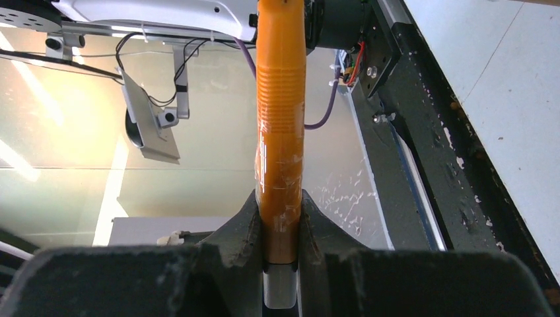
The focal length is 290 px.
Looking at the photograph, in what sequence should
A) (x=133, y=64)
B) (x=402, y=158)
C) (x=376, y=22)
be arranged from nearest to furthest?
(x=402, y=158) < (x=376, y=22) < (x=133, y=64)

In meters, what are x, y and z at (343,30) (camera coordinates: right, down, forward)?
(0.074, -0.158, 0.347)

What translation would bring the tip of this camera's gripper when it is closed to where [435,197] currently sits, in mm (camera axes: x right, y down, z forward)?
(132, 15, 93)

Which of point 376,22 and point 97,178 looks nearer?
point 376,22

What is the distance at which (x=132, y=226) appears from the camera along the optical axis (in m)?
1.828

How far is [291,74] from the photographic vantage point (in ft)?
0.284

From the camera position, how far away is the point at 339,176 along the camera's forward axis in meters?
0.446

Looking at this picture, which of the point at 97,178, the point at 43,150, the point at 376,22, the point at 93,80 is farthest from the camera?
the point at 97,178

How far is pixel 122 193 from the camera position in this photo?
1.691 metres

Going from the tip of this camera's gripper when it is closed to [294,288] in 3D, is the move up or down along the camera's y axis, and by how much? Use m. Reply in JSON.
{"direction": "down", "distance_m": 0.031}

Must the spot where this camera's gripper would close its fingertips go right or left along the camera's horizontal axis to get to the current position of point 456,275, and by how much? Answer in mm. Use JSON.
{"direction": "right", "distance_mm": 21}

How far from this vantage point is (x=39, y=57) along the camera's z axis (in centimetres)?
54.0

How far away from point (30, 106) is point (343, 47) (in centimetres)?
146.0

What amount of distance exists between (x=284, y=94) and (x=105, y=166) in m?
1.729

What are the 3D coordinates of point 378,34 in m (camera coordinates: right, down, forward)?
(0.109, -0.142, 0.320)

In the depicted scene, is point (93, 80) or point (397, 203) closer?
point (397, 203)

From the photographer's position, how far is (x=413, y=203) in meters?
0.268

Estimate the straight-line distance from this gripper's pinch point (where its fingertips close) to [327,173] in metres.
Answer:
0.356

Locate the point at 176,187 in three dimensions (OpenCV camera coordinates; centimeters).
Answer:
(-63.3, 16.9, 169.7)

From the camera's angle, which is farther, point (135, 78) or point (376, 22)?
point (135, 78)

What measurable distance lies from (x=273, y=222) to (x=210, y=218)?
190.9 centimetres

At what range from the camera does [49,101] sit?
1216mm

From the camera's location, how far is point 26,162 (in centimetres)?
145.2

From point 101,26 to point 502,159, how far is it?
780 mm

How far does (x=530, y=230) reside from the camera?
168mm

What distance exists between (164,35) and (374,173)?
0.597 meters

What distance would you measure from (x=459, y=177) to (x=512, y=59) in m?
0.087
